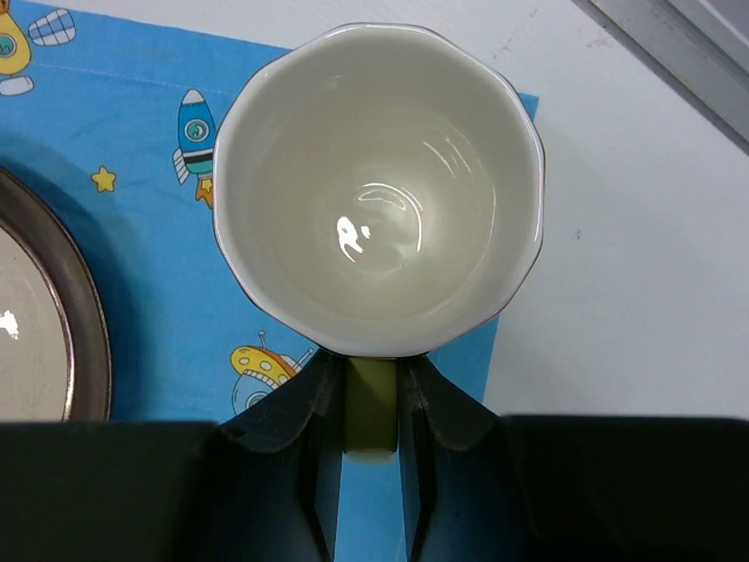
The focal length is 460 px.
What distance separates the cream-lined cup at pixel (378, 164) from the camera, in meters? 0.133
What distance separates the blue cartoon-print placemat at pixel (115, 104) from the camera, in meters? 0.225
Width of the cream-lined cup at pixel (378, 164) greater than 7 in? No.
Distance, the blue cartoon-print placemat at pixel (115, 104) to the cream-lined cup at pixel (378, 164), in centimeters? 16.6
